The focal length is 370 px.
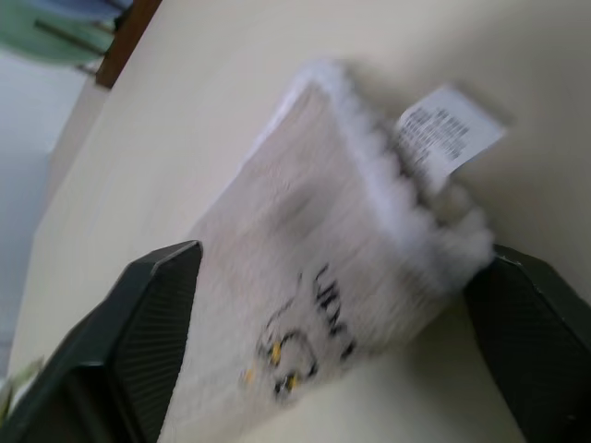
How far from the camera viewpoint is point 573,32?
0.282ft

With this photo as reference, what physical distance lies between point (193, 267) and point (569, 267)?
0.087 meters

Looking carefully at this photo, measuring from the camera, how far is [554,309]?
62 millimetres

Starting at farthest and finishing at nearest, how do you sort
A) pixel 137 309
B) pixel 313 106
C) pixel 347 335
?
pixel 313 106 > pixel 347 335 > pixel 137 309

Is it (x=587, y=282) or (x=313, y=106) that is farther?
(x=313, y=106)

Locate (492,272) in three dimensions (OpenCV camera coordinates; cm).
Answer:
(4.2, 1.1, 7.5)

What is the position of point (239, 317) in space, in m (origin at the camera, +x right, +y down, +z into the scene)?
(-0.020, 0.037, 0.140)

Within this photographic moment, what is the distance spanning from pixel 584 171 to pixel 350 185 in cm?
5.4

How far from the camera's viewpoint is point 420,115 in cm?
10.4

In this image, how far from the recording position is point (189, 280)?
92 millimetres

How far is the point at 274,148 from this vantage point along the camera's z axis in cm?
14.9

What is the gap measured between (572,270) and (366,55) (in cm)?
9.0

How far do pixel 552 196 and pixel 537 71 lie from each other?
0.106 feet

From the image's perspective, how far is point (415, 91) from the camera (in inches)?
4.20

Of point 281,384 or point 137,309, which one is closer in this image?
point 137,309

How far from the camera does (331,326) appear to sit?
0.095 meters

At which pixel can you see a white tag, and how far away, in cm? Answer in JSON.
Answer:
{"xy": [448, 128], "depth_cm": 9.8}

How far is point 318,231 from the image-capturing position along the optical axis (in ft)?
0.368
